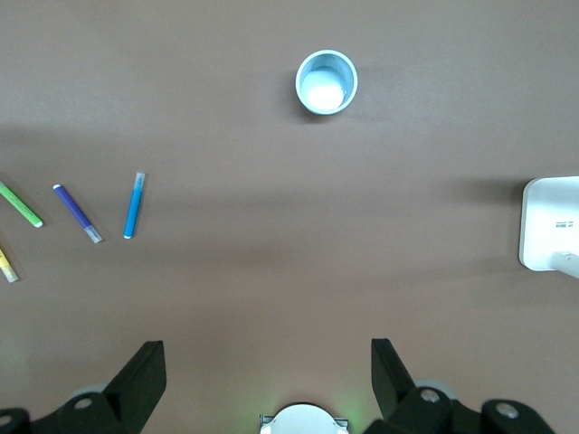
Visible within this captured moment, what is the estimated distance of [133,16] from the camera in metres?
0.60

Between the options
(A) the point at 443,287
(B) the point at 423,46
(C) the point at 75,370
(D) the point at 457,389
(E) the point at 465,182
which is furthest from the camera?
(C) the point at 75,370

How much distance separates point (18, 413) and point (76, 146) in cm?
67.1

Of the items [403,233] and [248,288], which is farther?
[248,288]

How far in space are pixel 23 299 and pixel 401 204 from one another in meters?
0.80

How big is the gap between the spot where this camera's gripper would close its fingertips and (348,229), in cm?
50.1

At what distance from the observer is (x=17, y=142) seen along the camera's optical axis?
2.158ft

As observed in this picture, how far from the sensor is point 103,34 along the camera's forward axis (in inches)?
23.86

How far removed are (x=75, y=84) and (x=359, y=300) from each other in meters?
0.66

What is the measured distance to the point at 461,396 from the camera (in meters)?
0.71

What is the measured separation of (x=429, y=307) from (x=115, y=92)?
708 millimetres

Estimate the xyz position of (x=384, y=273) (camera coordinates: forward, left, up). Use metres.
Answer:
(0.663, -0.177, -0.104)

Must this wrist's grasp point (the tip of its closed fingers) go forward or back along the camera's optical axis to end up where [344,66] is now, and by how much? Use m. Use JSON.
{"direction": "forward", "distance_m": 0.365}

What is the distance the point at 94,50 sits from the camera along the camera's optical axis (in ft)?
2.01

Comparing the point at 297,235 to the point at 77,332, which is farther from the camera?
the point at 77,332

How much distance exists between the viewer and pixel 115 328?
0.73 m

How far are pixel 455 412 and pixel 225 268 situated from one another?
611 millimetres

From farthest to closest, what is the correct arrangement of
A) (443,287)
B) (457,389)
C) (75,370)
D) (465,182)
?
(75,370) > (457,389) > (443,287) > (465,182)

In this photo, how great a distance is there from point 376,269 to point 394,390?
0.56 metres

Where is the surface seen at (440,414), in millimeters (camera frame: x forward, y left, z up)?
(96, -41, -54)

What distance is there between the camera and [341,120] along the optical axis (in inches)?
23.99

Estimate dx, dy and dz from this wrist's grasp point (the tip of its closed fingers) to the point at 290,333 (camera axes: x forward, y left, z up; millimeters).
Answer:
(539, -9, -171)

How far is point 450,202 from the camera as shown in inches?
24.64

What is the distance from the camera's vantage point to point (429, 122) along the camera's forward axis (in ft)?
1.97

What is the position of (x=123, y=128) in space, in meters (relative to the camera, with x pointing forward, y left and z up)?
(0.639, 0.309, 0.165)

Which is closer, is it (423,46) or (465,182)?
(423,46)

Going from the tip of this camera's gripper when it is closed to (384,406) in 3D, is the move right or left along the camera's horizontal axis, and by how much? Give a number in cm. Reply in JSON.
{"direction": "right", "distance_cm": 4.5}
